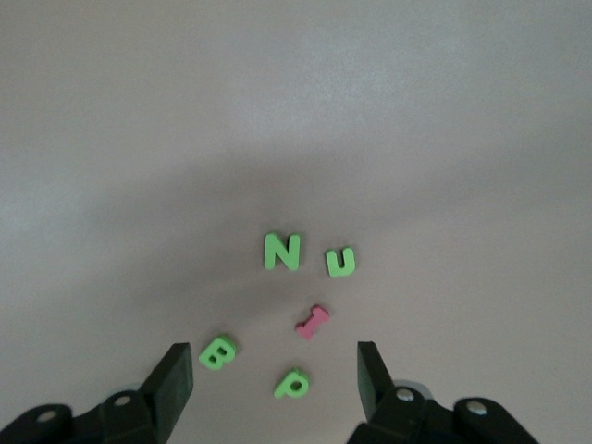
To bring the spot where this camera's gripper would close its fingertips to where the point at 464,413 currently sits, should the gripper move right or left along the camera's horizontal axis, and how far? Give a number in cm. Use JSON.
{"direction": "right", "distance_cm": 5.9}

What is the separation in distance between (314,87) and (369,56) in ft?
0.16

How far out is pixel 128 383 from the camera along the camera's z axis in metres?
0.34

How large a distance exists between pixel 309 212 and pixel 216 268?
0.313 ft

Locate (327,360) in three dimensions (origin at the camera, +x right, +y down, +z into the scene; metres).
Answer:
(0.028, 0.129, 0.338)

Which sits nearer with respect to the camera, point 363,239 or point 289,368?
point 363,239

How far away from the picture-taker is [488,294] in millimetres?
325

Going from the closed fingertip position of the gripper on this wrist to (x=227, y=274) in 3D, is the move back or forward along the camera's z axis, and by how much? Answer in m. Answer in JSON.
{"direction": "forward", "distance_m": 0.153}

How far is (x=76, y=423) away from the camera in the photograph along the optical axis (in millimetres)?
106

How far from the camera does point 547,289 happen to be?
32.5cm

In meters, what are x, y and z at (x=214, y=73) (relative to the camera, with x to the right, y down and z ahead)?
(-0.065, -0.117, 0.278)

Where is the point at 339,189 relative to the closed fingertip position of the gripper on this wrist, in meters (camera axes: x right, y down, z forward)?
(0.045, -0.088, 0.137)

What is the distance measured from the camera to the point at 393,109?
0.938 ft

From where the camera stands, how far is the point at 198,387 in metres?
0.34

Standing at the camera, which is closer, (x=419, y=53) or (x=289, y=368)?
(x=419, y=53)

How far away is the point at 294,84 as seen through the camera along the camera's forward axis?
28.1cm

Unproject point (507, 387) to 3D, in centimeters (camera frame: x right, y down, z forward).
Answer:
(20.6, 16.1, 34.8)

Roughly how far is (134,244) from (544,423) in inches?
17.12

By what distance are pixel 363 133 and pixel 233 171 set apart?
0.361ft

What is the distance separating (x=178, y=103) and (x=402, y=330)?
0.912 feet

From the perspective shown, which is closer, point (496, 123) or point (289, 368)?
point (496, 123)

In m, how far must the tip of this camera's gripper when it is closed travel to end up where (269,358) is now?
0.19

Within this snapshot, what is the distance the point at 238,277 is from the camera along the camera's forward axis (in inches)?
12.48

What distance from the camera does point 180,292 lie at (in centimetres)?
31.9

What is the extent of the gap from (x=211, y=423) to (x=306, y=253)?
7.83 inches
